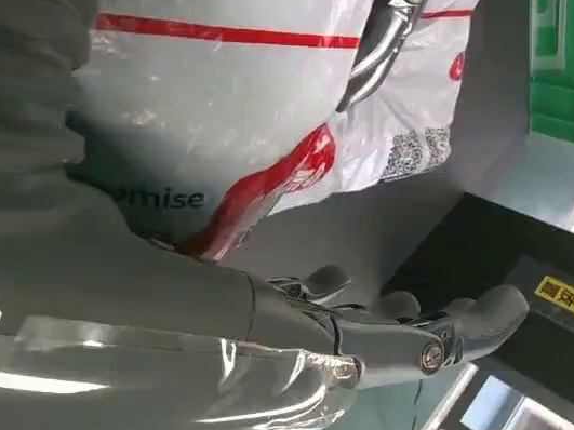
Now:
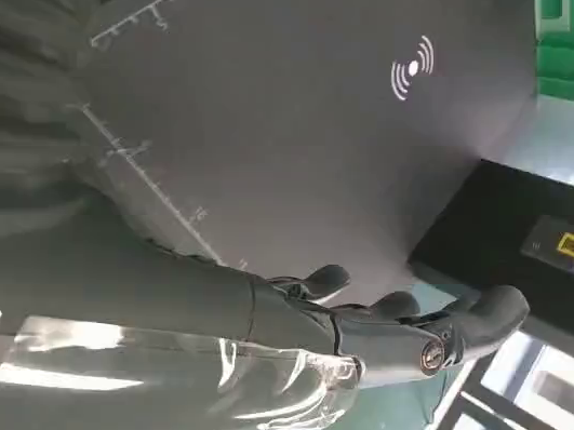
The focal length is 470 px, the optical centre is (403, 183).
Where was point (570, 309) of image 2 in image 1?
[545, 358]
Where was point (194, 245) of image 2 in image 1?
hidden
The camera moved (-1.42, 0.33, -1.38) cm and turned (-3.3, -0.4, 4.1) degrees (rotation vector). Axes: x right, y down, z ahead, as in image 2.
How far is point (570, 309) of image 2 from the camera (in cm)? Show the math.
Match in image 1: (545, 358)
Lens distortion: small
Without the rotation = (545, 358) rotated by (3.3, 0.4, -4.1) degrees = (557, 318)
Shift in x = 557 - 570 = -13 px
Pixels from centre = 557 - 403 = 154 px
Depth = (focal length × move right - pixels from centre × move ahead) / shift = (470 × (-1.42) - 154 × (-1.38)) / (-13) = (-667.4 - (-212.52)) / (-13) = -454.88 / (-13) = 35.0 cm
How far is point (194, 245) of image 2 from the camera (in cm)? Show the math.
Match in image 1: hidden, so can't triangulate
Depth ≈ 25.5 cm
